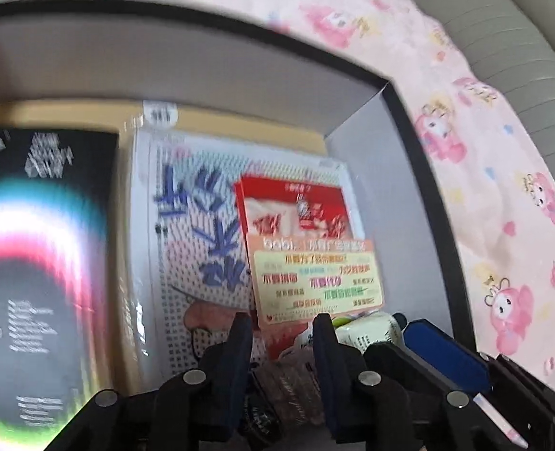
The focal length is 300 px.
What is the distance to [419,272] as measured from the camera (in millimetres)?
192

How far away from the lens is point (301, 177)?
0.671 ft

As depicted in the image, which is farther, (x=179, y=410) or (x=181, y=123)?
(x=181, y=123)

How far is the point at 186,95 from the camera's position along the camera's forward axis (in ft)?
0.608

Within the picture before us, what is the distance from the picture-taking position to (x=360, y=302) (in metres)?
0.195

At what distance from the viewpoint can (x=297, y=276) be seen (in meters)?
0.175

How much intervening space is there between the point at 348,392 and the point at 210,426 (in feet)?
0.128

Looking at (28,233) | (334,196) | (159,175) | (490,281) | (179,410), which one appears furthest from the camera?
(490,281)

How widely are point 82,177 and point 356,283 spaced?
7.20 inches

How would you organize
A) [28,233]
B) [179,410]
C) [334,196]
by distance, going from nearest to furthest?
[179,410], [28,233], [334,196]

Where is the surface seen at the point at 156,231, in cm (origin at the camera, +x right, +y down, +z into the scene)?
(-6.1, 0.2, 14.1)

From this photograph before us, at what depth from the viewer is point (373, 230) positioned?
0.225 meters

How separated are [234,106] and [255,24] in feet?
0.221

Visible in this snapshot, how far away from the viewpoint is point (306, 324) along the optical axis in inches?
6.59

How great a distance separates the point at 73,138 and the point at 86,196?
38 millimetres

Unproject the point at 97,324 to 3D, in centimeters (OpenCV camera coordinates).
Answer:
(-8.3, 4.3, 11.1)

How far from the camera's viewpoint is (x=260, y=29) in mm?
157

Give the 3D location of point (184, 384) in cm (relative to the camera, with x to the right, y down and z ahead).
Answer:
(-2.6, 4.4, 7.1)

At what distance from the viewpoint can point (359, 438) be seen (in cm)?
6.1

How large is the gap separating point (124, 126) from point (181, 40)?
0.066 meters

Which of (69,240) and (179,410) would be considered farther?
(69,240)

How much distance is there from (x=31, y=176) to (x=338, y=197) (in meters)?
0.201
